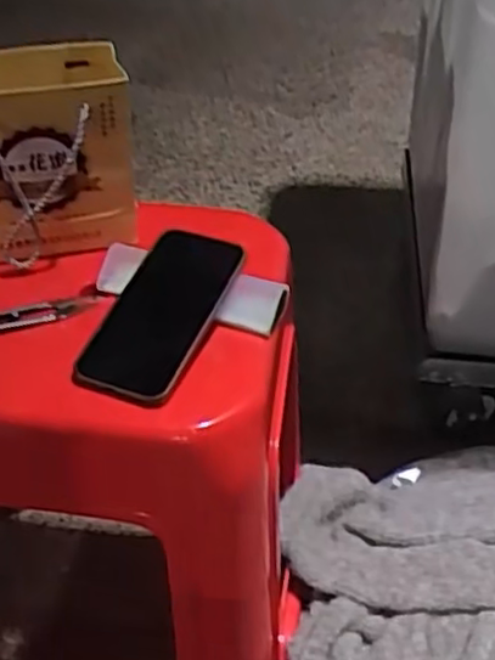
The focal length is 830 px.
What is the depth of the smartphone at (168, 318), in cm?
62.3
